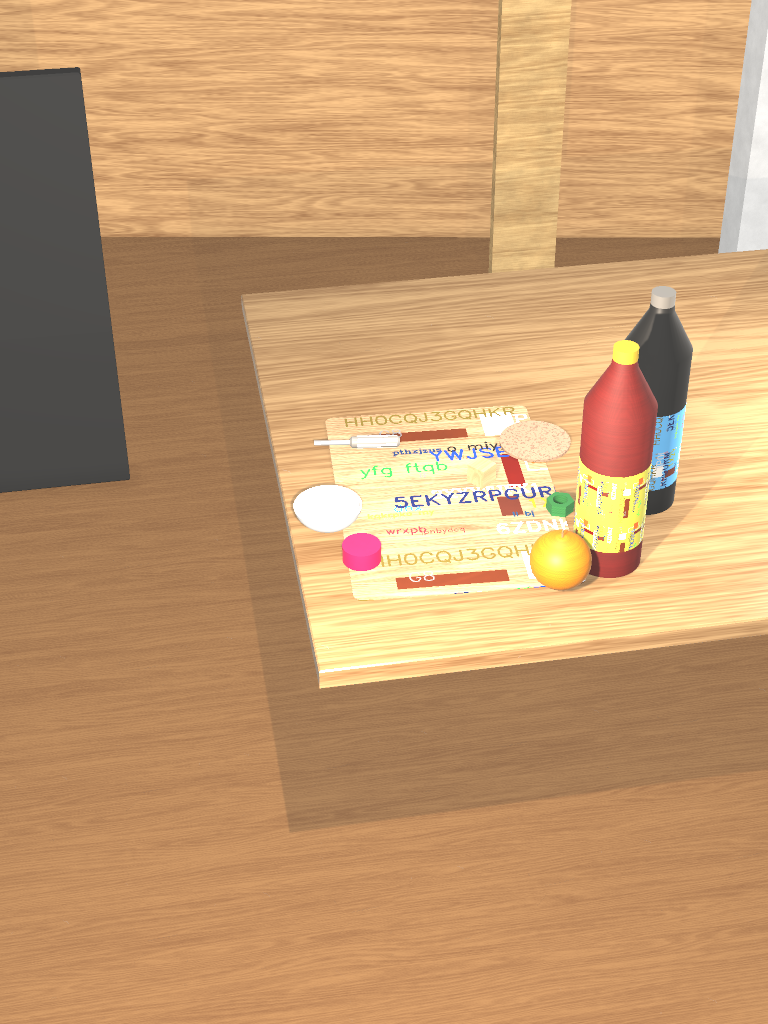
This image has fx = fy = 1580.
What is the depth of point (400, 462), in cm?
220.6
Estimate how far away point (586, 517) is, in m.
1.958
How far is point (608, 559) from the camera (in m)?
1.978
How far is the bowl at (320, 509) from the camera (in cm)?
209.9
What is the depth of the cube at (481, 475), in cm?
217.3
